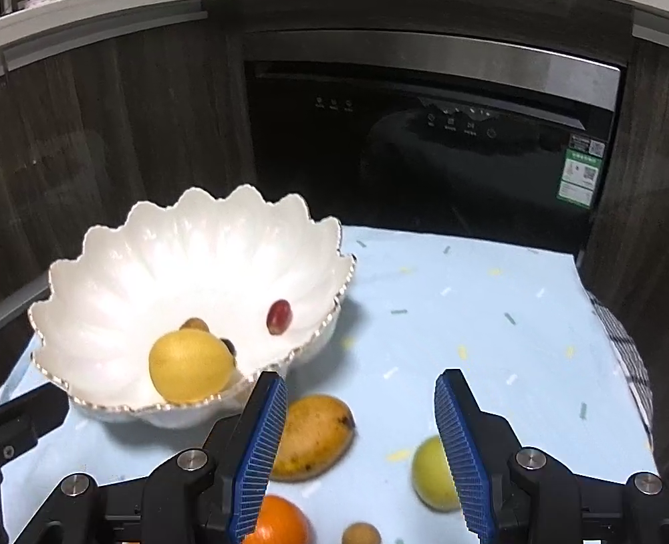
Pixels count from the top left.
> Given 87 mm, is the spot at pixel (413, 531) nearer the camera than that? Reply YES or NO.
NO
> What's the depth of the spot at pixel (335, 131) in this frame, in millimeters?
It's 607 mm away.
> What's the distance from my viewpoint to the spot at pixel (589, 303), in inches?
The spot at pixel (589, 303) sits about 13.5 in away.
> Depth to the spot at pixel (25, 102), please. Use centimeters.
It's 41.1 cm away.
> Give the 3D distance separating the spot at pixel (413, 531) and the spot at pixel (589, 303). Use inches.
Around 10.7 in.
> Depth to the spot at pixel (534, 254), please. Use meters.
It's roughly 0.411 m from the lens.
